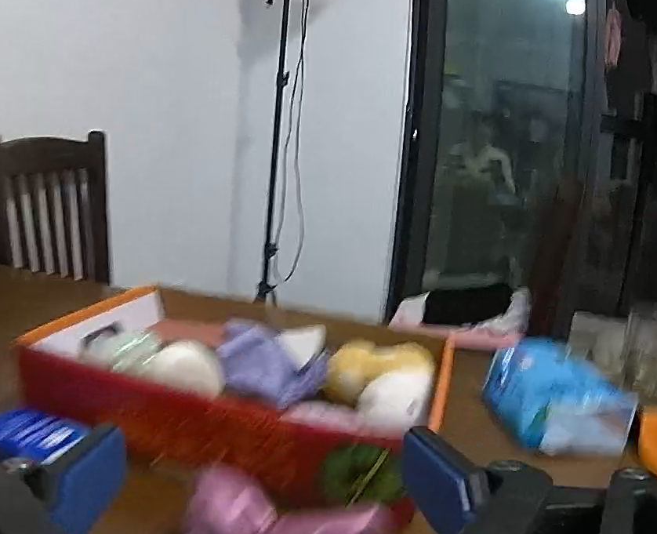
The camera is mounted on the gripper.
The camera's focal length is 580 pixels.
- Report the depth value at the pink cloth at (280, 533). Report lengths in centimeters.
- ~27.4 centimeters
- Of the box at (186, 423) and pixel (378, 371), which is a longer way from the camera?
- pixel (378, 371)
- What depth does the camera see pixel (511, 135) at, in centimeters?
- ~192.9 centimeters
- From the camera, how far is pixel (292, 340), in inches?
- ~21.8 inches
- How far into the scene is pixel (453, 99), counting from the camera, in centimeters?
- ~194.2 centimeters
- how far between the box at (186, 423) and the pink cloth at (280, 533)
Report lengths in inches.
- ~4.9 inches
